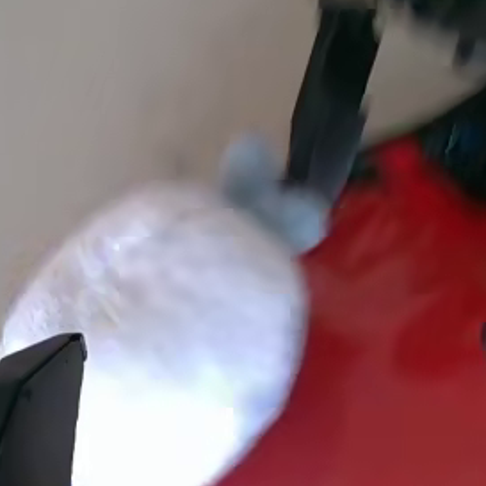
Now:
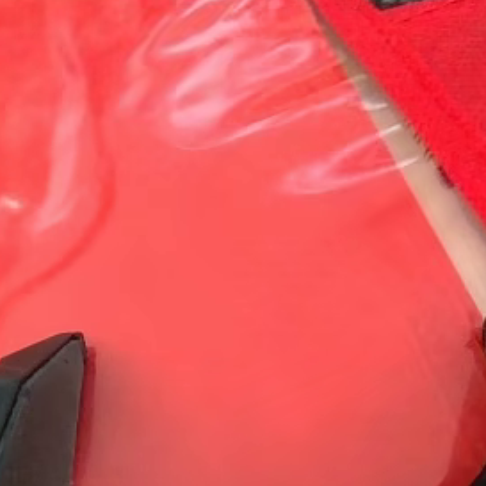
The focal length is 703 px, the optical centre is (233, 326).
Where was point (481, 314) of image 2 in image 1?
out of view
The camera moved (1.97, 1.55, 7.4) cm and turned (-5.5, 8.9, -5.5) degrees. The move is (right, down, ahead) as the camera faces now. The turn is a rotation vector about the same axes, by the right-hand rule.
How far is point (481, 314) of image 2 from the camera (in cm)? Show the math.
In image 1: out of view, so can't triangulate
Depth by eye ≈ 13.6 cm
